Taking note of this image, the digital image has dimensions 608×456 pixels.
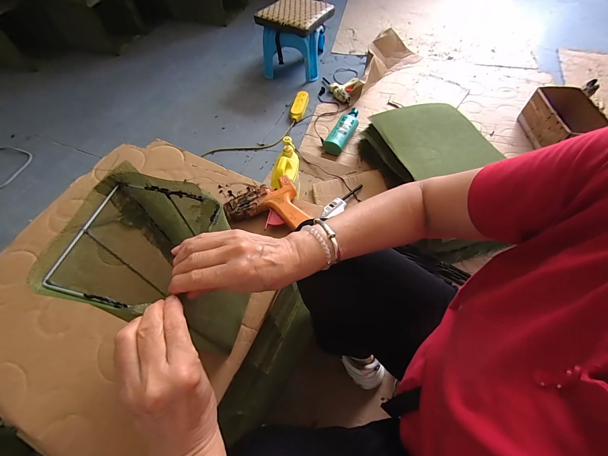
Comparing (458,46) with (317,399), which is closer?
(317,399)

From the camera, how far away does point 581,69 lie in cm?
145.7

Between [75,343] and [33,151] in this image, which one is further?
[33,151]

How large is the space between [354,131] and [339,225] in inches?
39.06

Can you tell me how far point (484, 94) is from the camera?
1.356 m

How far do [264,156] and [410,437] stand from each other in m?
1.041

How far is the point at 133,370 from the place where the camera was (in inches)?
8.58

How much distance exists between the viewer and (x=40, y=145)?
1292 millimetres

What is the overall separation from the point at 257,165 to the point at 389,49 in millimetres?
929

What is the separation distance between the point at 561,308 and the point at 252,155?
3.673ft

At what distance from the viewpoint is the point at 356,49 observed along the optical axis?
160.6cm

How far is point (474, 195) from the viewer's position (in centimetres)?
30.8

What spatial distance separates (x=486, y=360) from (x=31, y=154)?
1.745 meters

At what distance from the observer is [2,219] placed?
1047 mm

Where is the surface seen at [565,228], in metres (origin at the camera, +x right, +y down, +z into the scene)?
(0.209, 0.000, 0.229)

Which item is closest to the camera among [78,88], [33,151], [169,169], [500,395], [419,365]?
[500,395]

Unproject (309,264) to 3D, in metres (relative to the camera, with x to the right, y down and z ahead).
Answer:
(0.006, 0.042, 0.328)

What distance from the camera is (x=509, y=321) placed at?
25.2 cm

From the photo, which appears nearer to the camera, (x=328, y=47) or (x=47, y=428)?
(x=47, y=428)

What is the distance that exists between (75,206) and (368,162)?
92.6 cm

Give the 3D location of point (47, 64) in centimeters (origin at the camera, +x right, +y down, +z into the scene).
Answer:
(-141.6, -90.3, 157.8)

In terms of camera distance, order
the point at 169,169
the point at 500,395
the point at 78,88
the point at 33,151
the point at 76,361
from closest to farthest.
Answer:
the point at 500,395 < the point at 76,361 < the point at 169,169 < the point at 33,151 < the point at 78,88

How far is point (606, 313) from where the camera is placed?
18.8 centimetres
